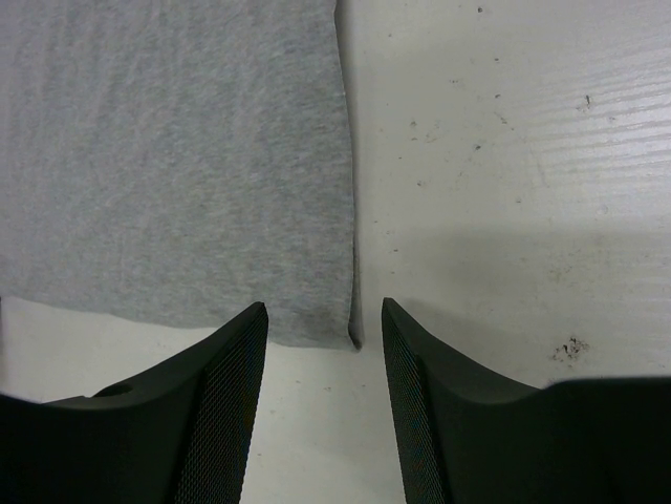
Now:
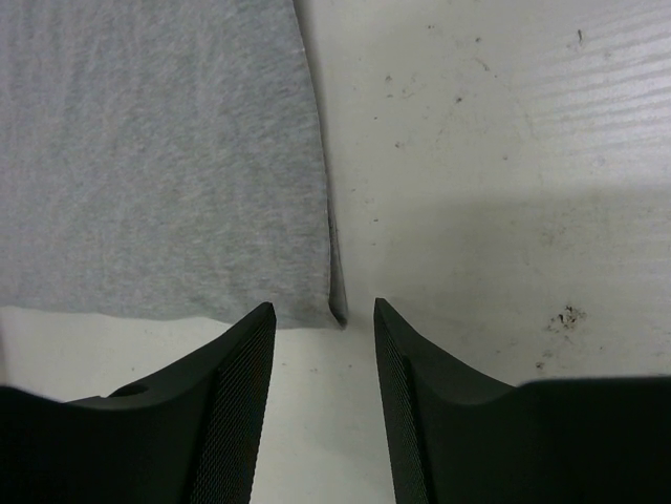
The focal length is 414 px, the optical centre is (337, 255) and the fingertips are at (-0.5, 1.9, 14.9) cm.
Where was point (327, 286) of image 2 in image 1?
[347, 311]
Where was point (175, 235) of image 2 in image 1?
[199, 248]
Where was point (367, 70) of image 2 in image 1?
[394, 115]
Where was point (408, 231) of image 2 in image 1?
[426, 263]
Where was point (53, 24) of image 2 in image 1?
[95, 36]
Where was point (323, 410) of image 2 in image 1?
[334, 427]
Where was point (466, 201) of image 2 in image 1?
[481, 237]
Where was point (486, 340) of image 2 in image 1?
[497, 365]
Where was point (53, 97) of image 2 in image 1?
[87, 103]
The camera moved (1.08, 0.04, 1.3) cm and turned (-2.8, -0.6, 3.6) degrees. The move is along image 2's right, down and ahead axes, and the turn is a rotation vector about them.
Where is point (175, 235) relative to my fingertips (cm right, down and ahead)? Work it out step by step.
Same point in image 1: (199, 248)
Lens distortion: small
With the camera's turn undone = (199, 248) rotated by (2.8, 0.6, -3.6) degrees = (203, 236)
Parallax in x = 203 − 175 = 28 px
Pixels from centre = 203 − 337 = -134 px
Depth = (focal length × move right − pixels from centre × move ahead) / parallax = (414 × 1.08 − (-134) × 1.3) / 28 = (447.12 − (-174.2)) / 28 = 621.32 / 28 = 22.2 cm
Right of the camera = (x − centre x) × depth / focal length = (175 − 337) × 22.2 / 414 = -8.7 cm
Down from the camera = (y − centre y) × depth / focal length = (235 − 255) × 22.2 / 414 = -1.1 cm
From the fingertips = (right, down, depth) − fingertips = (-8.7, -1.1, 22.2) − (-0.5, 1.9, 14.9) = (-8.2, -3.0, 7.3) cm
Is that point where the fingertips would close? no
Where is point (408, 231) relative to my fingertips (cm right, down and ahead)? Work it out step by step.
Same point in image 1: (426, 263)
Lens distortion: small
With the camera's turn undone = (426, 263) rotated by (2.8, 0.6, -3.6) degrees = (430, 237)
Parallax in x = 430 − 408 = 22 px
Pixels from centre = 430 − 337 = 93 px
Depth = (focal length × move right − pixels from centre × move ahead) / parallax = (414 × 1.08 − 93 × 1.3) / 22 = (447.12 − 120.9) / 22 = 326.22 / 22 = 14.8 cm
Right of the camera = (x − centre x) × depth / focal length = (408 − 337) × 14.8 / 414 = 2.5 cm
Down from the camera = (y − centre y) × depth / focal length = (231 − 255) × 14.8 / 414 = -0.9 cm
From the fingertips = (right, down, depth) − fingertips = (2.5, -0.9, 14.8) − (-0.5, 1.9, 14.9) = (3.0, -2.8, -0.1) cm
Is that point where the fingertips would close? no
